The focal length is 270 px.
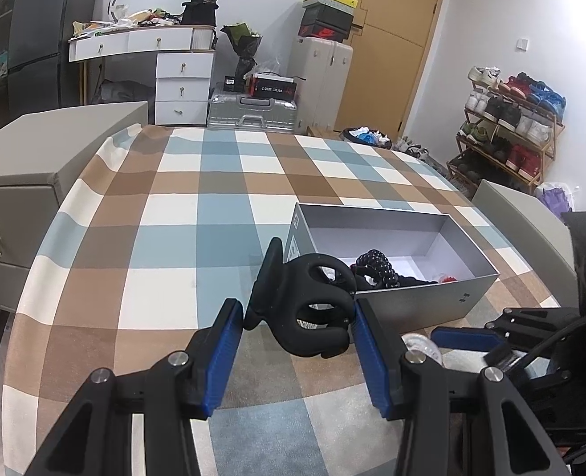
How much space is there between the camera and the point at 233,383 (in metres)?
0.16

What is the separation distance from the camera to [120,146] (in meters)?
0.36

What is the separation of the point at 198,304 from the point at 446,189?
0.54 m

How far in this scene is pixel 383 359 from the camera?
7.6 centimetres

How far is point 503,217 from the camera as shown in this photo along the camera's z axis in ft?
1.51

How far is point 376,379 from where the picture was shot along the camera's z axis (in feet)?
0.24

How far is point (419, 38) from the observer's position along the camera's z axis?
1730mm

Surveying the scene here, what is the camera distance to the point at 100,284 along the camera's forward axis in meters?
0.19

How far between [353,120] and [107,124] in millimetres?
2150

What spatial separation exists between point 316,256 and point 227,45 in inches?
79.68

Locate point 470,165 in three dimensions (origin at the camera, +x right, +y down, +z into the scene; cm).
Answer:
(115.5, -47.5, 147.4)

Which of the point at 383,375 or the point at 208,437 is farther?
the point at 208,437

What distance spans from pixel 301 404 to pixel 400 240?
0.649 feet

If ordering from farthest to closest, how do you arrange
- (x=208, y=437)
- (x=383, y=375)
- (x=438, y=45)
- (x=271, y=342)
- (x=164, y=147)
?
1. (x=438, y=45)
2. (x=164, y=147)
3. (x=271, y=342)
4. (x=208, y=437)
5. (x=383, y=375)

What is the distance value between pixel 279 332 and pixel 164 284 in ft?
0.48

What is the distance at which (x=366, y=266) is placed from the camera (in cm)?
20.4

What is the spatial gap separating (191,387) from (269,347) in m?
0.12

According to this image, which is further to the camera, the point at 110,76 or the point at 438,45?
the point at 438,45

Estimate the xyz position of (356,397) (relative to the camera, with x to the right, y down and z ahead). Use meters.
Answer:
(0.044, 0.111, 0.164)

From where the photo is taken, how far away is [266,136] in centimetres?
52.5

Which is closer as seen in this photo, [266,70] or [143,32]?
[143,32]

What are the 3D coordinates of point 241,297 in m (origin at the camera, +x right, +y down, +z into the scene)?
(-0.042, 0.048, 0.216)

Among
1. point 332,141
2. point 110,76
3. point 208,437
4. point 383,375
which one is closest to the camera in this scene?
point 383,375
